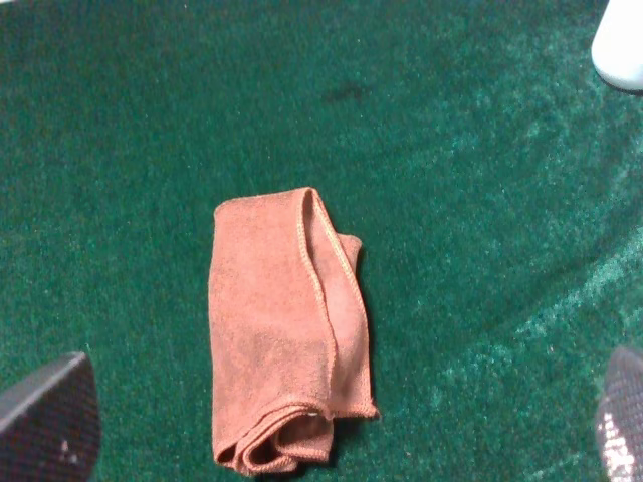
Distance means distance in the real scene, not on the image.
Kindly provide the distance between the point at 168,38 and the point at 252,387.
13.5 in.
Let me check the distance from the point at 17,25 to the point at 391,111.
13.6 in.
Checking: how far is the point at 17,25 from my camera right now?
21.7 in.
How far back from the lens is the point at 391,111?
19.6 in.
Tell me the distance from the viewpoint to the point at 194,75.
20.4 in.
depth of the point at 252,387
13.6 in.
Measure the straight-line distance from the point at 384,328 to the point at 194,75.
10.9 in.
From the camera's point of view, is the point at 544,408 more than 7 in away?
Yes.
